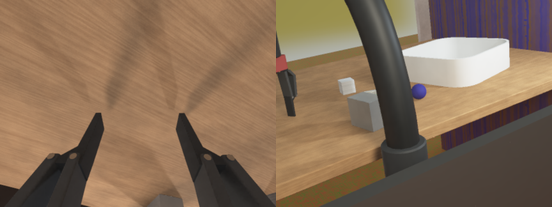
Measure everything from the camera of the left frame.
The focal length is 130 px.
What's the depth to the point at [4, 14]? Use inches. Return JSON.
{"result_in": 3.8}
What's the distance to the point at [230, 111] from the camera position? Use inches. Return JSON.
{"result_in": 5.4}
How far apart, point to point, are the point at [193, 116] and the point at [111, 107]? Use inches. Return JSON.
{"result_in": 3.5}
